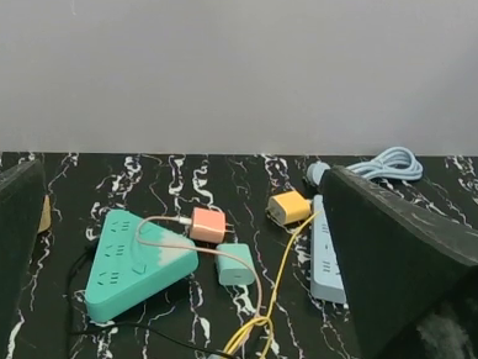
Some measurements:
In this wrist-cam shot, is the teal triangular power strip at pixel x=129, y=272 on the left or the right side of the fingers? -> Left, I think.
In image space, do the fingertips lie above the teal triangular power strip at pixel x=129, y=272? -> Yes.
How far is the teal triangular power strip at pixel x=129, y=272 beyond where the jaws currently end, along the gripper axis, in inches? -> Approx. 5.0in.
